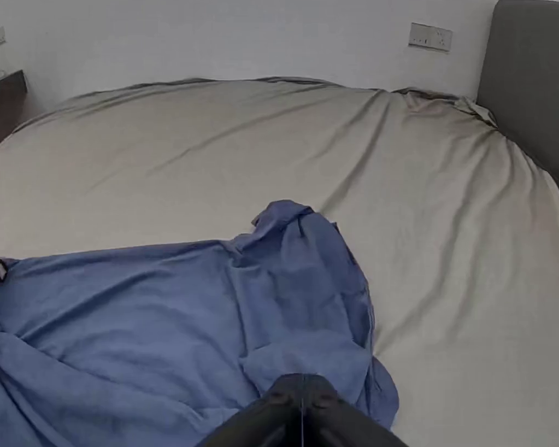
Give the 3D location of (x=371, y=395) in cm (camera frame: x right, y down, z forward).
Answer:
(8.4, 15.9, 25.0)

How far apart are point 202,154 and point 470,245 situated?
1.811 ft

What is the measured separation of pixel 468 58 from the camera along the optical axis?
103.7cm

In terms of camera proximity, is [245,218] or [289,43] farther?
[289,43]

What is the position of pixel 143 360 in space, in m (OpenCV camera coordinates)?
(-0.146, 0.141, 0.288)

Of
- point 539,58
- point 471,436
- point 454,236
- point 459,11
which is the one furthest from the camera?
point 459,11

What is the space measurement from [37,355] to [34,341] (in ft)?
0.087

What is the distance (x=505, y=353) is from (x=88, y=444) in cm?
46.0

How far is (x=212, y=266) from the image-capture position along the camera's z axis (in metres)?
0.398

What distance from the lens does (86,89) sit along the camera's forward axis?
4.299ft

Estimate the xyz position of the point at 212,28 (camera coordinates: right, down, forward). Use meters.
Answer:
(-0.286, -0.810, 1.124)

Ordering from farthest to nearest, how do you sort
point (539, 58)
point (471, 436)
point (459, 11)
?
point (459, 11) → point (539, 58) → point (471, 436)

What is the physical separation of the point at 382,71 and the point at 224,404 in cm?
129.5

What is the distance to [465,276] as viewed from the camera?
375mm

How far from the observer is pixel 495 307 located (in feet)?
1.084

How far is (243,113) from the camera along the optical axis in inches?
34.65

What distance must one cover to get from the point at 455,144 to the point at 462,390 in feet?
2.258

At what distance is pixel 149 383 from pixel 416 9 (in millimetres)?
1397

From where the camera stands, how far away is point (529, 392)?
233 mm

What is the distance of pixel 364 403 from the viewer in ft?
0.802

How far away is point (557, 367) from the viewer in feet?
0.813

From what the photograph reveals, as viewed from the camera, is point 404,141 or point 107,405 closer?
point 107,405

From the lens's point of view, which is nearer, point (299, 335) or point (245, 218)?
point (299, 335)
